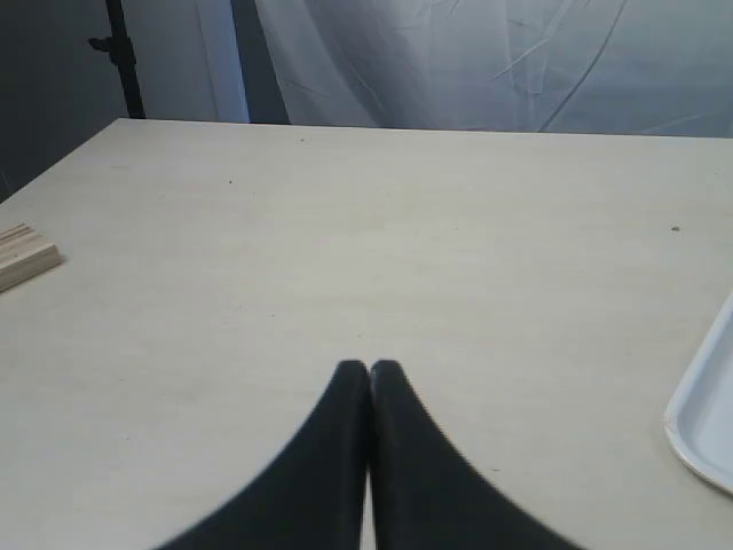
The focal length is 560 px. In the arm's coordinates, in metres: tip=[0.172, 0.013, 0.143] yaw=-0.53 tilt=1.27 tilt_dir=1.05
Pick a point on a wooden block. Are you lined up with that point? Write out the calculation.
Wooden block: pixel (24, 257)
Where the gripper would land, going straight down: below the image
Gap right in the image ≈ -0.259 m
Gap up in the image ≈ 0.258 m
Image right, in the arm's axes = (cos(yaw), sin(yaw)) = (cos(-0.53), sin(-0.53)) = (0.863, -0.506)
Image up, in the arm's axes = (-sin(yaw), cos(yaw)) = (0.506, 0.863)
Move = gap right × image right + gap up × image up = -0.259 × (0.863, -0.506) + 0.258 × (0.506, 0.863) = (-0.093, 0.354) m
Goal = tip + move = (0.172, 0.013) + (-0.093, 0.354) = (0.079, 0.367) m
Length of the move = √((-0.093)² + 0.354²) = 0.366 m
Lined up (within 0.02 m)? 0.366 ≥ 0.02, so no
